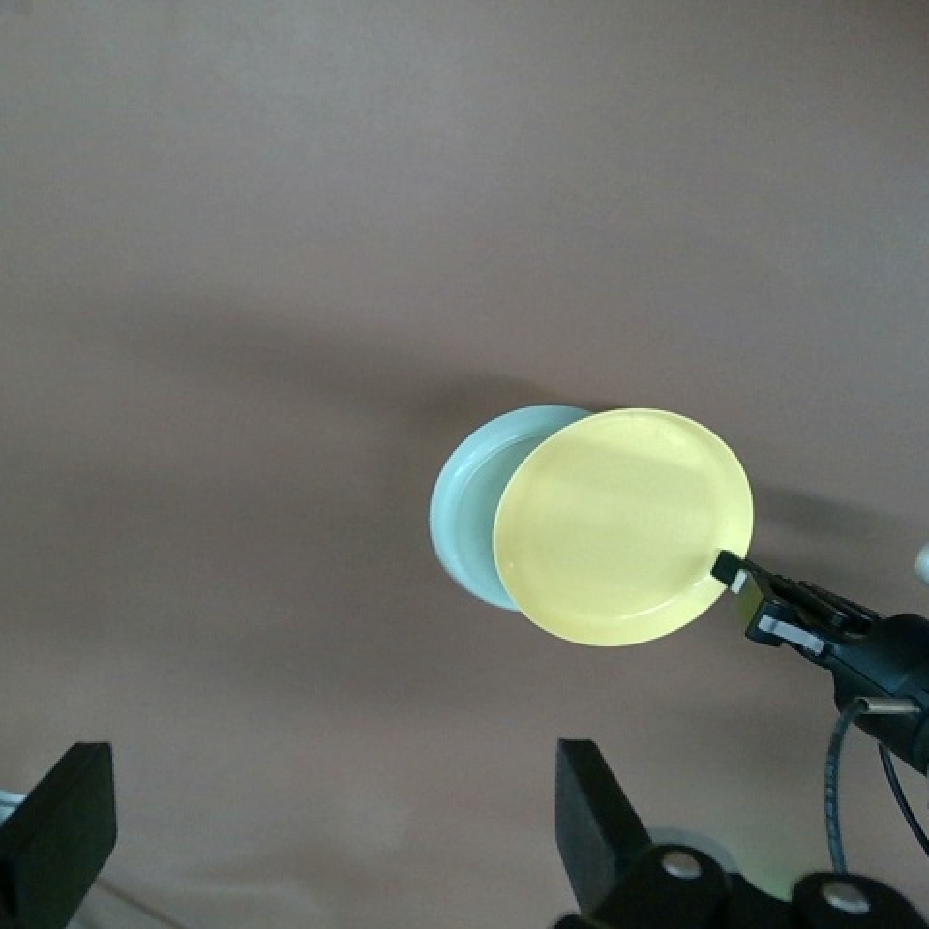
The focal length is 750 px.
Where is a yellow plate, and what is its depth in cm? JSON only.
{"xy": [618, 513], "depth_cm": 53.7}
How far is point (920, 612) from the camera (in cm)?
67.6
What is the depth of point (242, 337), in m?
0.549
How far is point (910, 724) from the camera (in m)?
0.407
